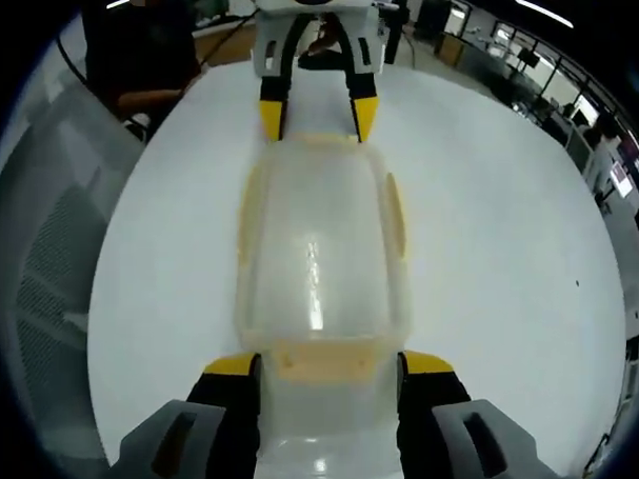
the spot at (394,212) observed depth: 17.2cm
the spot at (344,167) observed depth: 19.1cm
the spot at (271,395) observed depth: 11.0cm
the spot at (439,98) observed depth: 30.1cm
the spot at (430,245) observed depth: 16.1cm
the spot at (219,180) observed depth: 18.1cm
